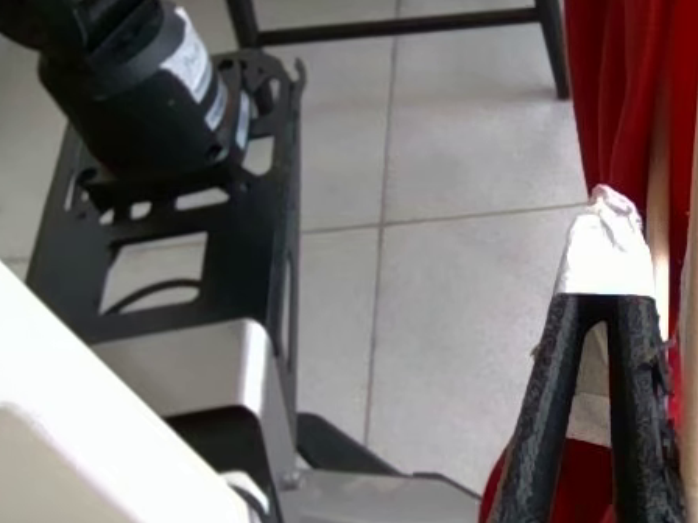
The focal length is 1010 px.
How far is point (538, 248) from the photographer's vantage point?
1.176 m

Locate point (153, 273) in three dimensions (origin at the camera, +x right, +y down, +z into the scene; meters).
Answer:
(-0.109, 0.007, 0.640)

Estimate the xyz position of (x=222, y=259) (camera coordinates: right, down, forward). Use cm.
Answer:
(-6.6, -0.2, 59.5)

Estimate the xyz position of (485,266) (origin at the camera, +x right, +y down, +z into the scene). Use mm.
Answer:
(162, 5, 1175)

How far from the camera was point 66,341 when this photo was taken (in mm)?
366

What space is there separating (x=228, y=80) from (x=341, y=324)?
55.1cm

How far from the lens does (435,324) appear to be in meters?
1.143

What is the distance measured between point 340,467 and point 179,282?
9.34 inches

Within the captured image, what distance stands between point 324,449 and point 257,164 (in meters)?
0.254

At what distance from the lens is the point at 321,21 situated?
154.4cm

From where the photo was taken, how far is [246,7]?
4.300ft

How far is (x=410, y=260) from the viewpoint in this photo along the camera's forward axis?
1212 mm

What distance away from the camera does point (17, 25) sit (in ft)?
1.826

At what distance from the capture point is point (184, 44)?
1.976 ft

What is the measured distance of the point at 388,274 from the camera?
3.958ft
